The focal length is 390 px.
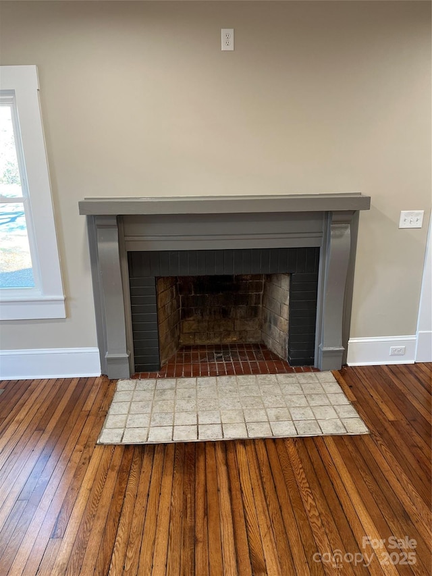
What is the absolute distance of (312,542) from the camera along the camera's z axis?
1.60 meters

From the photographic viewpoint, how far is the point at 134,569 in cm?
150

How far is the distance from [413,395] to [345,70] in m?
2.14

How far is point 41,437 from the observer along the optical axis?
2.25 meters

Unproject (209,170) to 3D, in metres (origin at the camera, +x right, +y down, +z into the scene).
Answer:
(-0.04, -0.77, 2.55)

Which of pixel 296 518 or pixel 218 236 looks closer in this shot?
pixel 296 518

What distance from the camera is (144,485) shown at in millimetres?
1896

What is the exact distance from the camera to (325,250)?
272 cm

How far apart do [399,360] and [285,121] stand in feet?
6.44

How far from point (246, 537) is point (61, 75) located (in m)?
2.65

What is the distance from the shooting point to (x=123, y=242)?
2629 mm

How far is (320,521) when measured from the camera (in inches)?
66.7

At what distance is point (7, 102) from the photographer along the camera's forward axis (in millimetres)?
2424

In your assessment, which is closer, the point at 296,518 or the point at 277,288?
the point at 296,518

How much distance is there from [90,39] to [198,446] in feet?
7.98

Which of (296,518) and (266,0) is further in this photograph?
(266,0)

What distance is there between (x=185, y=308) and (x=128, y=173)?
1.26 metres

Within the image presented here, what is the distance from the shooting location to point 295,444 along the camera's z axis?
2.15 meters

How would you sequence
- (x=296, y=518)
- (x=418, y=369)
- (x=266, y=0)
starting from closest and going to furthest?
1. (x=296, y=518)
2. (x=266, y=0)
3. (x=418, y=369)

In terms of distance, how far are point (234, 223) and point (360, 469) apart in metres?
1.62

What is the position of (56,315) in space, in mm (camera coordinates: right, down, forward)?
(-1128, 195, 2762)

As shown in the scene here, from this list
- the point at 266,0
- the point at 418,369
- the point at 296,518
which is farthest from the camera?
the point at 418,369

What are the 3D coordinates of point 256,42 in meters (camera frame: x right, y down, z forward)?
(0.25, -1.48, 2.36)
